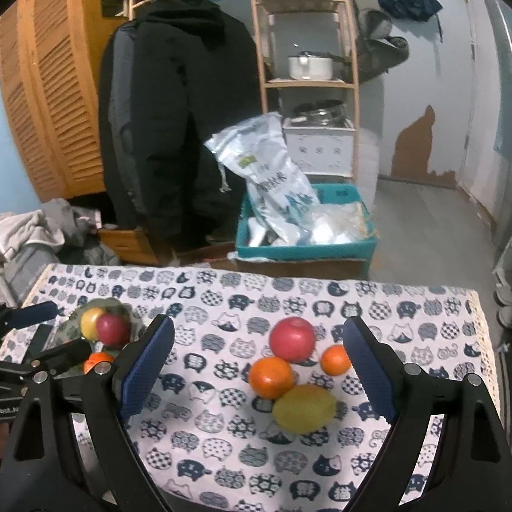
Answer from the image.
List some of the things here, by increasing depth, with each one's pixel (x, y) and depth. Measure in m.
1. yellow mango: [305, 409], 0.254 m
2. orange fruit: [270, 377], 0.297 m
3. orange fruit: [334, 361], 0.315 m
4. red apple: [292, 339], 0.326 m
5. red apple: [112, 330], 0.364 m
6. yellow mango: [89, 318], 0.389 m
7. black coat: [195, 75], 0.494 m
8. white cooking pot: [308, 67], 0.566 m
9. white plastic bag: [255, 149], 0.583 m
10. white plastic bag: [326, 223], 0.590 m
11. white storage box: [316, 150], 0.694 m
12. teal plastic bin: [327, 193], 0.730 m

